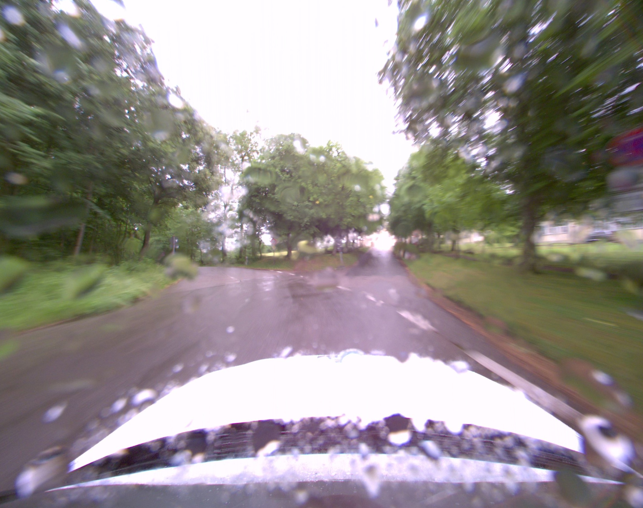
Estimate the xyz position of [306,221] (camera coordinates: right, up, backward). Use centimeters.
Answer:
(-131, 297, -2454)

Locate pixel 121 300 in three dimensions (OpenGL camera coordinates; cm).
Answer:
(-695, -161, -967)

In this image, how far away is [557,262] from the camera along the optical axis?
13903mm

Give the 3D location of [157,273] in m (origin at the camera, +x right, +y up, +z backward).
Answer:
(-9.56, -1.12, -16.13)

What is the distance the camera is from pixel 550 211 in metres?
16.0

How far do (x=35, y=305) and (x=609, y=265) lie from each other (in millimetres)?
19680

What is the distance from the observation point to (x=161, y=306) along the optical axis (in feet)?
30.4

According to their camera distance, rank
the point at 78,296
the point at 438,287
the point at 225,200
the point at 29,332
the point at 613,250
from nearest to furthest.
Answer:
the point at 29,332, the point at 78,296, the point at 438,287, the point at 613,250, the point at 225,200

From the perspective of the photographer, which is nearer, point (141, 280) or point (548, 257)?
point (141, 280)

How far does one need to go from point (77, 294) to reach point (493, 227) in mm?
26252

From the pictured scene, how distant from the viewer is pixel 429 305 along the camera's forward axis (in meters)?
7.79

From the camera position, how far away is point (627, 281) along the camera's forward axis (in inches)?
270

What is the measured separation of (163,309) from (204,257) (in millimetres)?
47570

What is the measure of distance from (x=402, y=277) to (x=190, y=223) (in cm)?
4972

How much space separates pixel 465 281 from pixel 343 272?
1200 cm

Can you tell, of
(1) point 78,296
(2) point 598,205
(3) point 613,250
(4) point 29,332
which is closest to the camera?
(4) point 29,332

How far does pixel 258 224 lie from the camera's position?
1152 inches

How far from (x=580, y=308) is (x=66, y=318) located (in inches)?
470

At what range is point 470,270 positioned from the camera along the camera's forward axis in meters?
11.6

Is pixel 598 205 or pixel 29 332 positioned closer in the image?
pixel 29 332

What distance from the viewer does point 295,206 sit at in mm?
25035

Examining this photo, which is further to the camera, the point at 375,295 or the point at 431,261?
the point at 431,261

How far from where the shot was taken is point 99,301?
8.67 metres
